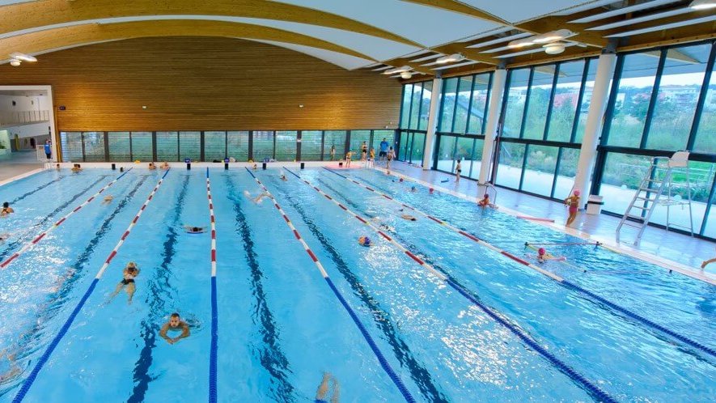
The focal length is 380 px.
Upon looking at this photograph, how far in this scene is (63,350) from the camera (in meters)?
4.35

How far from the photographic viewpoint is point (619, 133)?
10789mm

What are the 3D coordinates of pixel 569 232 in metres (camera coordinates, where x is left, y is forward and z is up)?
(-5.04, 9.13, -0.74)

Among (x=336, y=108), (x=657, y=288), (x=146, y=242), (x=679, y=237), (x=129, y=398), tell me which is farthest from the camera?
(x=336, y=108)

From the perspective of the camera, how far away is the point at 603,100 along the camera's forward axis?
10.6 meters

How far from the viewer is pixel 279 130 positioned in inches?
776

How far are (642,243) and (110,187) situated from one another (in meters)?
15.2

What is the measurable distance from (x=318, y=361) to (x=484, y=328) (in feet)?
7.48

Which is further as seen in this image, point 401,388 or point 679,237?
point 679,237

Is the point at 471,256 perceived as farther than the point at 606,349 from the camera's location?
Yes

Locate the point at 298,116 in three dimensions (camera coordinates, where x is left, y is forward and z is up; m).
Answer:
(3.09, 19.77, 4.37)

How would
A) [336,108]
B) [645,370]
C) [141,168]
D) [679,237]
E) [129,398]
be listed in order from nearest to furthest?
[129,398], [645,370], [679,237], [141,168], [336,108]

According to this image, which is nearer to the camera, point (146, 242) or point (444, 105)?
point (146, 242)

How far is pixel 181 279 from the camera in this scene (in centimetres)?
622

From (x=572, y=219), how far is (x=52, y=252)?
37.0ft

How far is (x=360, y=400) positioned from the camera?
3.79 metres

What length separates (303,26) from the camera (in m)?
13.1

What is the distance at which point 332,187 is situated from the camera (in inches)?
560

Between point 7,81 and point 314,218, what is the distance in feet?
50.6

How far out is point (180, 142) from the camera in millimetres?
18391

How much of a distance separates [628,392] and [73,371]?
5.86m

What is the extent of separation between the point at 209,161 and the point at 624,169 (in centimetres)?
1710

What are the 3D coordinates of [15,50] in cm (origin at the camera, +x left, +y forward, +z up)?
(1168, 1305, 515)
